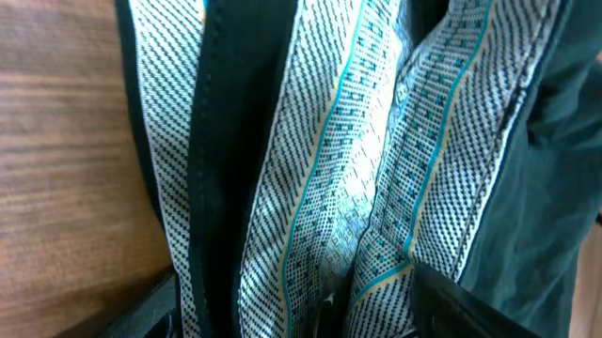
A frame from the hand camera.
(1) Which direction, up or down in its own view, must the hand go to point right at the dark fabric at x=222, y=173?
Solution: Up.
(2) How far left or right should I steer the arm to line up with the dark fabric at x=222, y=173?
Solution: Left by 0.023 m.
(3) What's the remaining forward stroke to the dark fabric at x=222, y=173?
Solution: Around 0.012 m.
